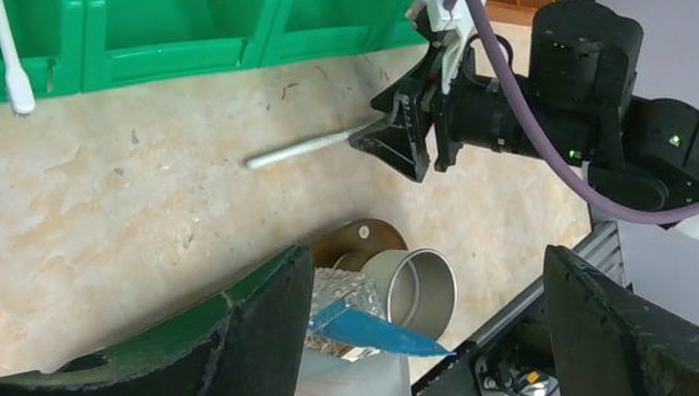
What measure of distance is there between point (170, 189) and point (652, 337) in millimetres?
380

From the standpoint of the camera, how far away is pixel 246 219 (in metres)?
0.454

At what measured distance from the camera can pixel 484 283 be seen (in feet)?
2.129

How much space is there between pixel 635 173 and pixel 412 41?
257 millimetres

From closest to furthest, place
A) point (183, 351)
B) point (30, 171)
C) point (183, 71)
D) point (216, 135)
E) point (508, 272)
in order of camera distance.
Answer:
point (183, 351) → point (30, 171) → point (183, 71) → point (216, 135) → point (508, 272)

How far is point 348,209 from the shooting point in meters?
0.519

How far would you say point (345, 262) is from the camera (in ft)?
1.519

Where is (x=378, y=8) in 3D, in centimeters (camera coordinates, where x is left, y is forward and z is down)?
(-2.5, 46.4, -16.0)

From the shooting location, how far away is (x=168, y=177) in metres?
0.415

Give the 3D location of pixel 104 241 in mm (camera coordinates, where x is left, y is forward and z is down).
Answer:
(159, 389, 28)

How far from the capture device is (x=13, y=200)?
1.175 feet

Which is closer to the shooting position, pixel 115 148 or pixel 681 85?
pixel 115 148

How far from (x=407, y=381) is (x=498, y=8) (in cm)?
44.7

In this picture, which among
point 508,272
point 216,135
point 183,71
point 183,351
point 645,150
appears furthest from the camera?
point 508,272

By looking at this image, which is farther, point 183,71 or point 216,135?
point 216,135

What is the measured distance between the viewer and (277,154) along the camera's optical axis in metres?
0.467

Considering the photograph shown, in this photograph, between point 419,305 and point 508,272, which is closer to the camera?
point 419,305

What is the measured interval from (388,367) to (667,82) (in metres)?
0.635

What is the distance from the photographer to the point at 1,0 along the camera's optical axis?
1.043 ft

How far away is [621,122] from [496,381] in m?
0.399

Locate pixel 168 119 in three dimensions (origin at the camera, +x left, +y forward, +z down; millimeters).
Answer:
(128, 415, -56)

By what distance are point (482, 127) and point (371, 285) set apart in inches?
5.75

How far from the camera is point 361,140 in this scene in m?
0.495
